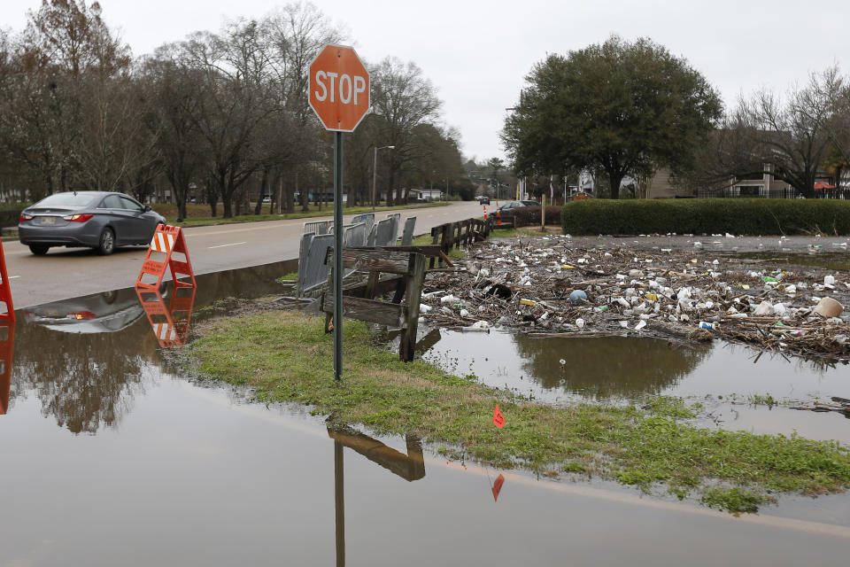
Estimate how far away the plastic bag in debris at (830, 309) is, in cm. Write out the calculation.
Edge pixels: (813, 308), (843, 308)
True size ~ 37.2 cm
Size in the image = 843 - 813 = 30 px
Focal length ~ 720 px
Depth = focal length * true size / size in the image = 720 * 37.2 / 30 = 892.8 cm
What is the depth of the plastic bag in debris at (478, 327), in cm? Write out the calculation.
Edge pixels: (462, 327), (490, 328)
True size ~ 34.1 cm
Size in the image = sqrt((490 - 462)**2 + (328 - 327)**2) = 28 px
Depth = focal length * true size / size in the image = 720 * 34.1 / 28 = 876.9 cm
